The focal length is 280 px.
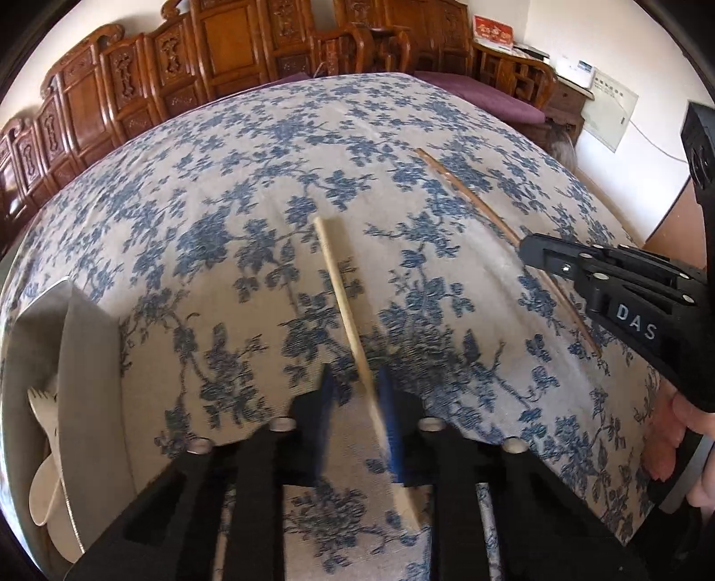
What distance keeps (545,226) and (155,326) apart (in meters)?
0.311

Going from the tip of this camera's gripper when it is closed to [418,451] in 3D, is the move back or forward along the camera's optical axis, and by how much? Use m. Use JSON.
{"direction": "back", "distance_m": 0.059}

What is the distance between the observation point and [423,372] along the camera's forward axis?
133mm

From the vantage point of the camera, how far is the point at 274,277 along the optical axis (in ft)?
0.533

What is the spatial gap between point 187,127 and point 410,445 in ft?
1.751

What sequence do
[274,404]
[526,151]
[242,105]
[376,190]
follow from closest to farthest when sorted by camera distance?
1. [274,404]
2. [376,190]
3. [526,151]
4. [242,105]

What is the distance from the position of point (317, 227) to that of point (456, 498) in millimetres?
173

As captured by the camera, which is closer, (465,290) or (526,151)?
(465,290)

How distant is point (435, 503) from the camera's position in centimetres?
4.9

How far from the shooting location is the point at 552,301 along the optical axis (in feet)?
0.502

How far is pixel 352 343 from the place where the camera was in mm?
140

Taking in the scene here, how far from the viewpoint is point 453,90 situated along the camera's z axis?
651mm

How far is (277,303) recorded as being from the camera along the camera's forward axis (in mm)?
153

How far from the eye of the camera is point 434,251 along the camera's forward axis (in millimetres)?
173

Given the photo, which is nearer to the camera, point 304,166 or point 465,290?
point 465,290

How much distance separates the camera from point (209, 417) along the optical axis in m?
0.119

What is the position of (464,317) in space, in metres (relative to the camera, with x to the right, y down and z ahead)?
(0.061, 0.007, 0.148)

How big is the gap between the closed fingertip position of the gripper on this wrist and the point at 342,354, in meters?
0.014

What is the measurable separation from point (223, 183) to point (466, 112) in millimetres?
370

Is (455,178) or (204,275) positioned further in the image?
(455,178)

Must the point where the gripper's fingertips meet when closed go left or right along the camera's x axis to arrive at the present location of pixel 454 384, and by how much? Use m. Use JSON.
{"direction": "right", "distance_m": 0.049}

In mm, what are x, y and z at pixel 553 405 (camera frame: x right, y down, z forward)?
(111, 57, 118)

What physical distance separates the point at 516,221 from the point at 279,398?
215 mm

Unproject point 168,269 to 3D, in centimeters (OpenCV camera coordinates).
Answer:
(-14.1, -2.6, 16.9)

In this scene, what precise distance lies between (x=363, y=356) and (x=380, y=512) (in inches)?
3.09

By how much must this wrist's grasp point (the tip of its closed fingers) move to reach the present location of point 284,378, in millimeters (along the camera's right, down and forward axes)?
(-36, 2, 0)

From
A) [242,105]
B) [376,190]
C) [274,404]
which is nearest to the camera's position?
[274,404]
